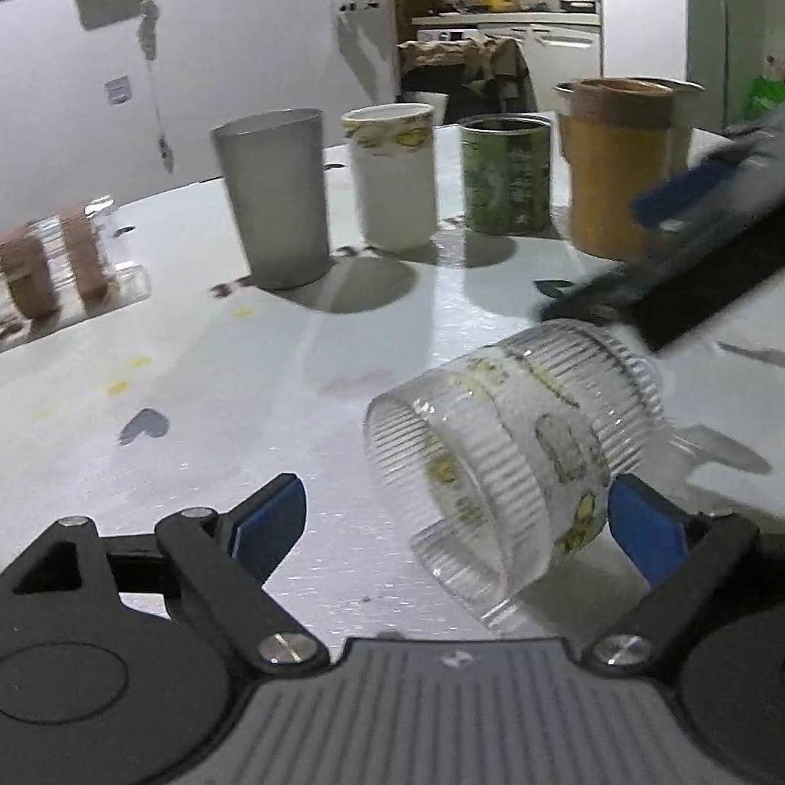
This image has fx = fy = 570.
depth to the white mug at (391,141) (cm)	35.5
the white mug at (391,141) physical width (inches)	2.2
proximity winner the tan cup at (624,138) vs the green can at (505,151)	tan cup
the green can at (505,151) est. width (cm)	6.6
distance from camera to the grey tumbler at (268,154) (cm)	31.9
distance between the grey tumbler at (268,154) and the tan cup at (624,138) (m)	0.223
